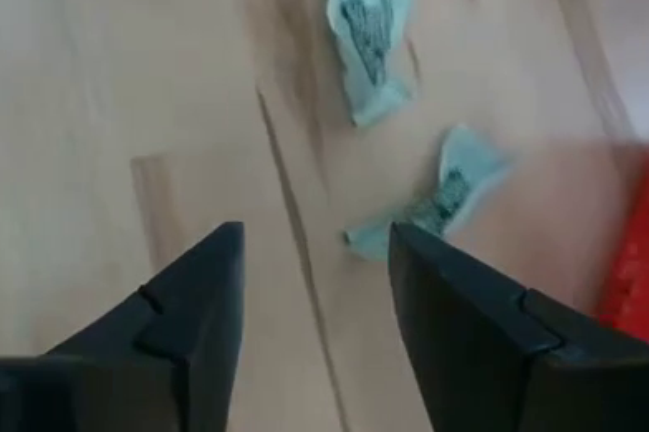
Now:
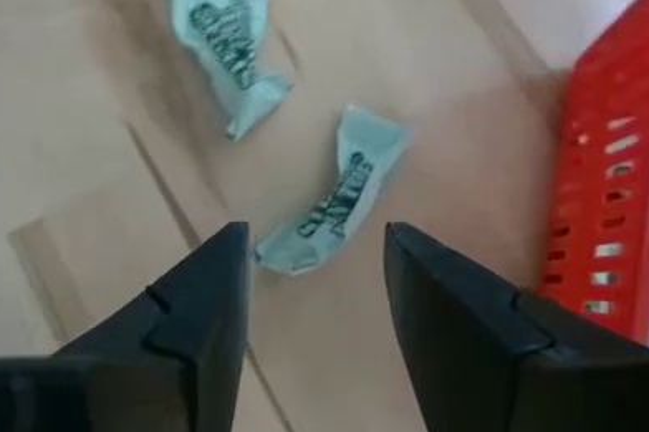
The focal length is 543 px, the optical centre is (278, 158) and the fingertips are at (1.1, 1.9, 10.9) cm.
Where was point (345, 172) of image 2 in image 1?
[443, 185]
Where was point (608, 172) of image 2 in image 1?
out of view
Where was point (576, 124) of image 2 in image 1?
out of view
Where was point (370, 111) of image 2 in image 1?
[475, 137]
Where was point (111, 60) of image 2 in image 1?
[257, 31]
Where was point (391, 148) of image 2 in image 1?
[489, 175]
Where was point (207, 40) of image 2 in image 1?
[352, 33]
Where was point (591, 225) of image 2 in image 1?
out of view
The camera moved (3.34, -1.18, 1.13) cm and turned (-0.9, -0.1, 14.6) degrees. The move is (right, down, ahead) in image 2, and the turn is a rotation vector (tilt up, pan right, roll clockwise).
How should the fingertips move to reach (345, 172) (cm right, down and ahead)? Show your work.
Same point in image 1: (443, 185)
Lens distortion: small
With the camera's turn undone = (443, 185) rotated by (0.9, 0.1, -14.6) degrees = (444, 134)
Parallax in x = 444 - 345 = 99 px
Pixels from centre = 444 - 278 = 166 px
Depth = (focal length × move right - pixels from centre × move ahead) / parallax = (543 × 3.34 - 166 × 1.13) / 99 = (1813.62 - 187.58) / 99 = 1626.04 / 99 = 16.4 cm
Right of the camera = (x - centre x) × depth / focal length = (345 - 278) × 16.4 / 543 = 2.0 cm
Down from the camera = (y - centre y) × depth / focal length = (172 - 158) × 16.4 / 543 = 0.4 cm
From the fingertips = (right, down, depth) - fingertips = (2.0, 0.4, 16.4) - (1.1, 1.9, 10.9) = (0.9, -1.5, 5.5) cm
Between the fingers? no
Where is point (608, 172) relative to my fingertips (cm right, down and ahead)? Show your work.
Same point in image 1: out of view, so can't triangulate
Depth by eye ≈ 14.0 cm
Right of the camera = (x - centre x) × depth / focal length = (608 - 278) × 14.0 / 543 = 8.5 cm
Down from the camera = (y - centre y) × depth / focal length = (172 - 158) × 14.0 / 543 = 0.4 cm
From the fingertips = (right, down, depth) - fingertips = (8.5, 0.4, 14.0) - (1.1, 1.9, 10.9) = (7.4, -1.5, 3.1) cm
Between the fingers? no
